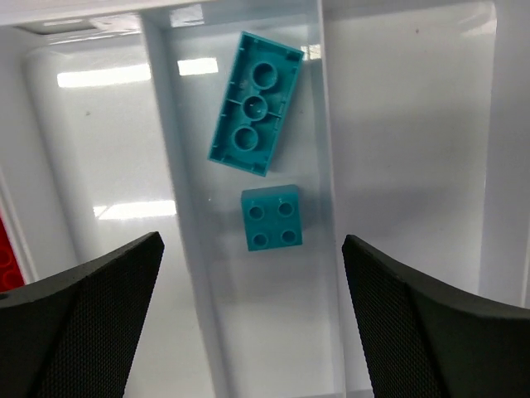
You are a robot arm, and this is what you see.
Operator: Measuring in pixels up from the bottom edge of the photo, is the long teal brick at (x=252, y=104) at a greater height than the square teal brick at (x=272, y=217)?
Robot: Yes.
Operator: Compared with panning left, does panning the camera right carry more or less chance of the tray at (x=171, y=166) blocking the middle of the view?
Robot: Less.
